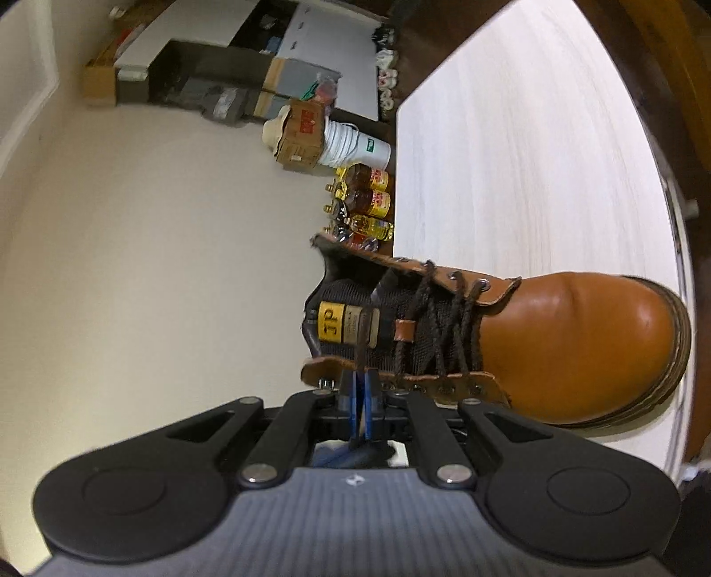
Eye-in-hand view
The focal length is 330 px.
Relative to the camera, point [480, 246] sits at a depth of 0.338 meters.
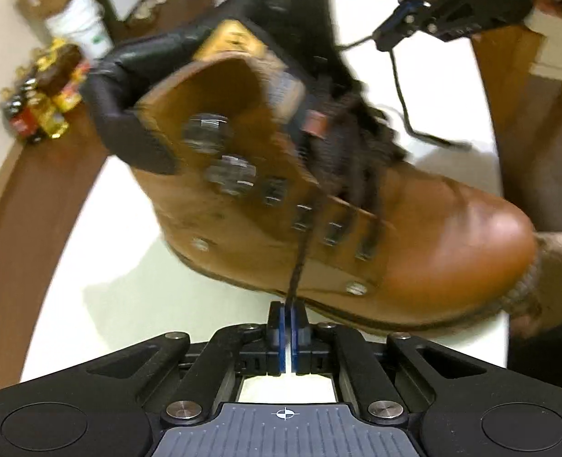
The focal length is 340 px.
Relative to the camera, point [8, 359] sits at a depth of 0.973 meters.
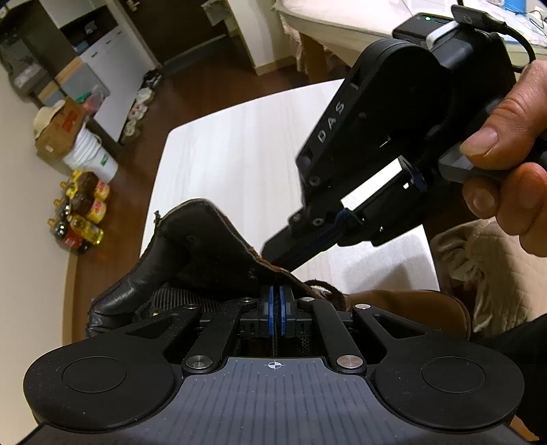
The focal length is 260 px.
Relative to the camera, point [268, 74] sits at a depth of 1.635 meters.
